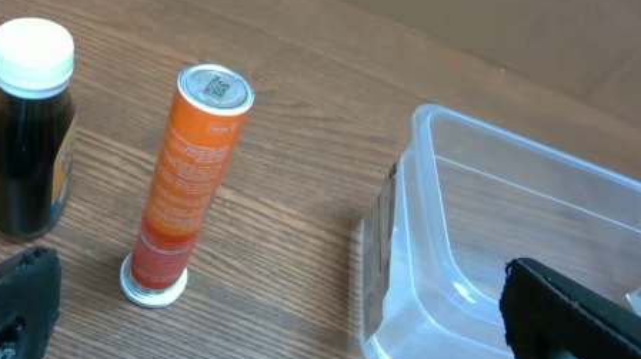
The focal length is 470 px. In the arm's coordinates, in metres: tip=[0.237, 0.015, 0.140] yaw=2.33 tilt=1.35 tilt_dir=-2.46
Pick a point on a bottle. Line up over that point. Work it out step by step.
Bottle: at (29, 144)
Spot straight below the gripper: below the picture
Offset right in the picture ≈ -0.082 m
Offset up in the picture ≈ 0.088 m
Picture right, in the arm's axes = (cos(yaw), sin(yaw)) = (cos(2.33), sin(2.33)) = (-0.688, 0.725)
Picture up, in the arm's axes = (-sin(yaw), cos(yaw)) = (-0.725, -0.688)
Move = offset right * picture right + offset up * picture up = -0.082 * (-0.688, 0.725) + 0.088 * (-0.725, -0.688) = (-0.007, -0.120) m
Target = tip + move = (0.237, 0.015) + (-0.007, -0.120) = (0.230, -0.105) m
Distance to move = sqrt((-0.007)^2 + (-0.120)^2) = 0.120 m
Lined up before the move (within 0.02 m)? 0.120 >= 0.02, so no
